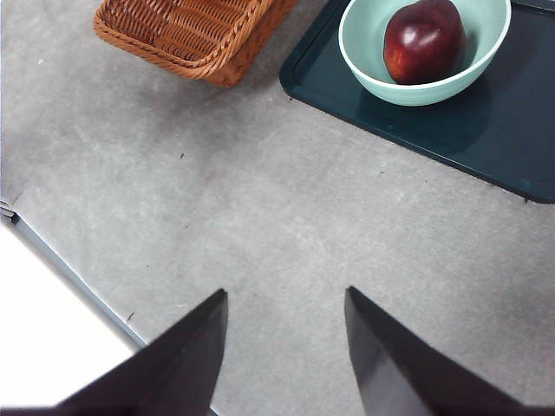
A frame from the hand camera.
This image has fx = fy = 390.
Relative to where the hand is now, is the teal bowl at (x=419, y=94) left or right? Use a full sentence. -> With respect to the fingers, the teal bowl at (x=419, y=94) is located on the right.
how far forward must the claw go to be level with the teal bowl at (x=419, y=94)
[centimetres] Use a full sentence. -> The remaining forward travel before the fingers are even with the teal bowl at (x=419, y=94) is 18.3 cm.
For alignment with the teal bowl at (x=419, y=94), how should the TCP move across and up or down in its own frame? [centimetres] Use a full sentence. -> Aligning the claw with the teal bowl at (x=419, y=94) in the tool frame takes 9.5 cm to the right and 4.6 cm up.
